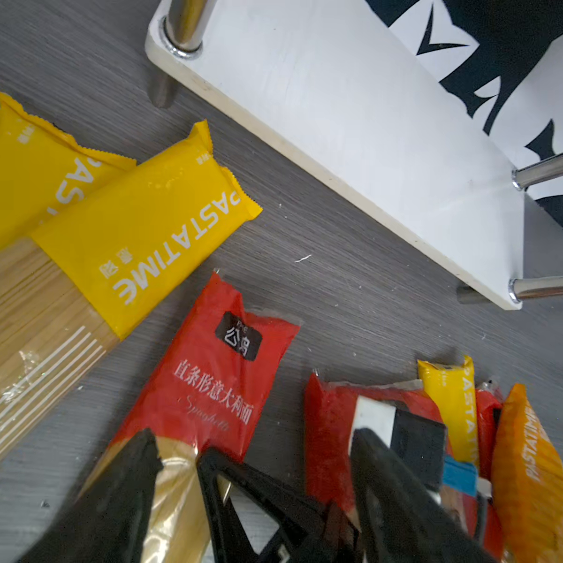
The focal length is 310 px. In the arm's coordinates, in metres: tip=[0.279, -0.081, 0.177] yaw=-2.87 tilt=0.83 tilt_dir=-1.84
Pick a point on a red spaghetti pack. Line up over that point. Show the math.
Red spaghetti pack: pixel (200, 403)
Spot straight below the gripper: (150, 393)
Error right in the image ≈ 0.031 m
Error up in the image ≈ -0.008 m
Image right, in the arm's axes = (cos(yaw), sin(yaw)) = (cos(-2.87), sin(-2.87)) = (-0.963, -0.268)
Image up, in the arm's axes = (-sin(yaw), cos(yaw)) = (0.268, -0.963)
Move = error right × image right + error up × image up = 0.031 × (-0.963, -0.268) + (-0.008) × (0.268, -0.963) = (-0.032, -0.001) m
New position = tip + move = (0.279, -0.081) + (-0.032, -0.001) = (0.247, -0.082) m
Length of the move = √((-0.032)² + (-0.001)²) = 0.032 m
Already lined up (within 0.02 m)? 0.032 ≥ 0.02, so no
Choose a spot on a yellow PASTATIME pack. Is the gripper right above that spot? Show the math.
Yellow PASTATIME pack: pixel (128, 243)
Spot straight below the gripper: (150, 393)
Error right in the image ≈ -0.021 m
Error up in the image ≈ 0.091 m
Image right, in the arm's axes = (cos(yaw), sin(yaw)) = (cos(-2.87), sin(-2.87)) = (-0.963, -0.268)
Image up, in the arm's axes = (-sin(yaw), cos(yaw)) = (0.268, -0.963)
Move = error right × image right + error up × image up = -0.021 × (-0.963, -0.268) + 0.091 × (0.268, -0.963) = (0.045, -0.082) m
New position = tip + move = (0.279, -0.081) + (0.045, -0.082) = (0.324, -0.163) m
Length of the move = √(0.045² + (-0.082)²) = 0.094 m
Lined up (within 0.02 m)? 0.094 ≥ 0.02, so no
